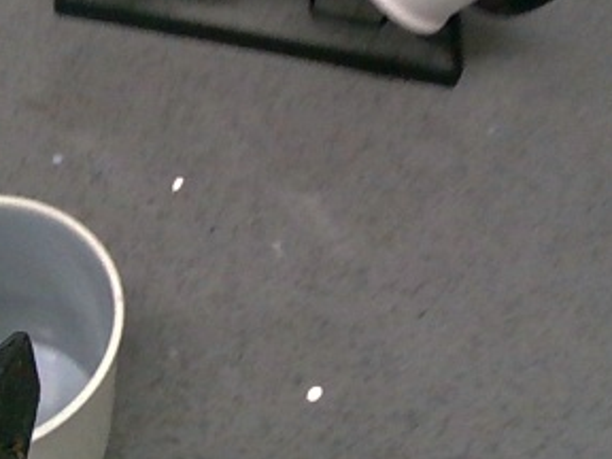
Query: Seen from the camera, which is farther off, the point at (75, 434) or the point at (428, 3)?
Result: point at (428, 3)
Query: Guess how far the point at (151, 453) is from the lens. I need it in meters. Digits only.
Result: 0.322
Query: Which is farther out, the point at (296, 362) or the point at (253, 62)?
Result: point at (253, 62)
